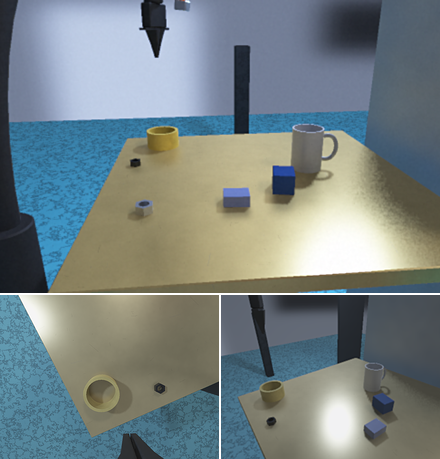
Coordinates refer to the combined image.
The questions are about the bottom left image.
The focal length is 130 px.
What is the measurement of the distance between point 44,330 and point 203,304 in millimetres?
433

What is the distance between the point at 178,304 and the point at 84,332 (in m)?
0.262

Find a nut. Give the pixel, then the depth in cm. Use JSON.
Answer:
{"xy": [161, 390], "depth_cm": 37.6}

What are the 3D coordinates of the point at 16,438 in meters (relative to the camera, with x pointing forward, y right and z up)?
(1.377, -0.969, -0.642)

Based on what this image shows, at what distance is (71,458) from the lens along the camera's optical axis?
141.6 cm

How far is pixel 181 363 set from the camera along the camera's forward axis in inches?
14.73

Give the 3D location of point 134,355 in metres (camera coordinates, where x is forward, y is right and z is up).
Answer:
(0.369, 0.069, 0.061)

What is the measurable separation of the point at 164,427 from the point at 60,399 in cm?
111.1

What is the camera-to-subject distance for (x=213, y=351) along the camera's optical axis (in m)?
0.371

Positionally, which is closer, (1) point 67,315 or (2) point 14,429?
(1) point 67,315

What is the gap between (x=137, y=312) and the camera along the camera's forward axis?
0.355 m

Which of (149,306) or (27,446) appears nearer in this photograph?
(149,306)

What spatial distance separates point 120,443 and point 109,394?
1215mm

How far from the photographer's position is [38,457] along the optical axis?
140.8 cm

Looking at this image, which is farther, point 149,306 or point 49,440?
point 49,440

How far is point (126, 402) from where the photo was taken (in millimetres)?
386

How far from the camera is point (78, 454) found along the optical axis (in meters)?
1.412

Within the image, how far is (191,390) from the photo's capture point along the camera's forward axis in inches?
15.14
